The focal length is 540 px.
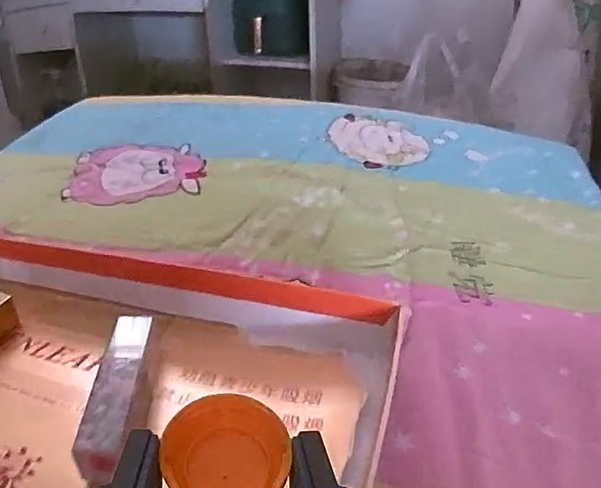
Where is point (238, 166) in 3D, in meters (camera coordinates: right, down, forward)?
(-0.047, -0.060, 0.411)

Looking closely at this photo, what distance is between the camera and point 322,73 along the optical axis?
165.8 cm

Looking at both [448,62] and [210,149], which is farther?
[448,62]

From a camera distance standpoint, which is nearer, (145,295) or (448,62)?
(145,295)

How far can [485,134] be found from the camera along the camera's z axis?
47.8 centimetres

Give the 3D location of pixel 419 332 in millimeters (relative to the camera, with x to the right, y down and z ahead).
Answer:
(60, 43, 264)

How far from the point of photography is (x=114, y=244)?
1.071 feet

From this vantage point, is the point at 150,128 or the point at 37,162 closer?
the point at 37,162

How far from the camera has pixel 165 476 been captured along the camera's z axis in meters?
0.109

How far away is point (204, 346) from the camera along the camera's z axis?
248 millimetres

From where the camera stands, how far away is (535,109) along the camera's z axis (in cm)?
119.8

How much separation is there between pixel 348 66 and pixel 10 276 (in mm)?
1691

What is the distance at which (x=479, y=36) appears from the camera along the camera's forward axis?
1723 mm

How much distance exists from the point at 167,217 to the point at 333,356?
6.52 inches

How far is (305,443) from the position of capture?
11.0 centimetres

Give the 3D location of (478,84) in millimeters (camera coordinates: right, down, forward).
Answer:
(461, -415, 1297)

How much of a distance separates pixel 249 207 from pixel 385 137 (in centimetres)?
16.3

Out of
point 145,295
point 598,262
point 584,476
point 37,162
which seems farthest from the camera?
point 37,162

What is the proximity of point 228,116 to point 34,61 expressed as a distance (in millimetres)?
1717

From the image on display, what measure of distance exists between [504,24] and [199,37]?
1080mm

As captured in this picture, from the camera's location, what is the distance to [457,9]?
1714 mm

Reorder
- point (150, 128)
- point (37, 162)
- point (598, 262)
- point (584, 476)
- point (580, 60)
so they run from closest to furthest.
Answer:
point (584, 476) < point (598, 262) < point (37, 162) < point (150, 128) < point (580, 60)

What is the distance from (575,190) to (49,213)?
408 mm
